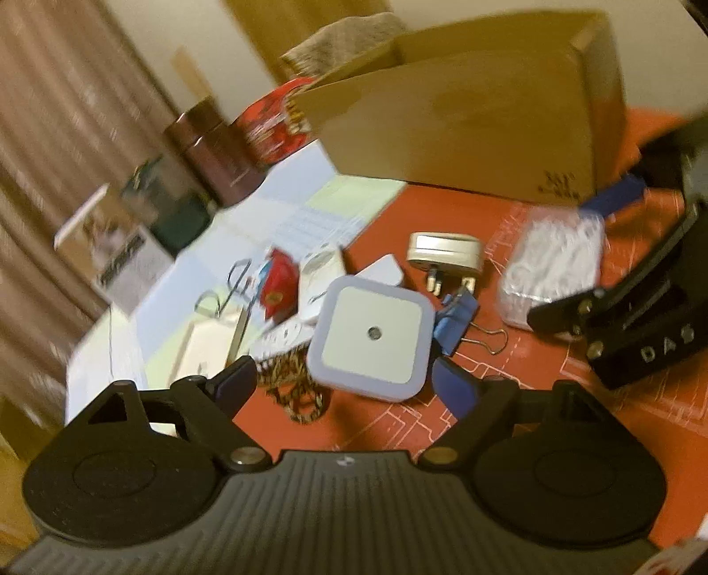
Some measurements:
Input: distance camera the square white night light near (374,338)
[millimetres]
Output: 177
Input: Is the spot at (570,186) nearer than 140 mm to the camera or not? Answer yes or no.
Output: No.
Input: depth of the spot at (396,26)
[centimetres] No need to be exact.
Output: 72
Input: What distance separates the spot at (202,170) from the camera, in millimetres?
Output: 516
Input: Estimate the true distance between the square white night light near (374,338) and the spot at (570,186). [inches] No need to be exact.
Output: 7
